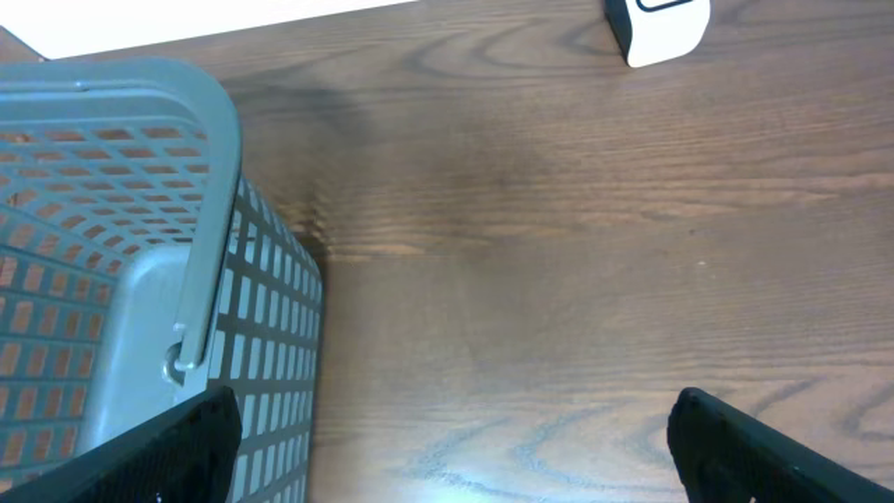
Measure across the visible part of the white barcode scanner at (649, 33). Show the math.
Real size: about 9.6 cm
Edges: (615, 33), (703, 33)
Apparent size = 703 - 615 = 88 px
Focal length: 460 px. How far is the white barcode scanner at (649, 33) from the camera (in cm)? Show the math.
Depth = focal length * real size / apparent size = 460 * 9.6 / 88 = 50.2 cm
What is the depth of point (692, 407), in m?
0.09
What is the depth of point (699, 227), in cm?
48.5
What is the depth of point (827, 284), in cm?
45.7
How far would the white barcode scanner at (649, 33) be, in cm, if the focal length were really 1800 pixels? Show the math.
Depth = focal length * real size / apparent size = 1800 * 9.6 / 88 = 196.4 cm
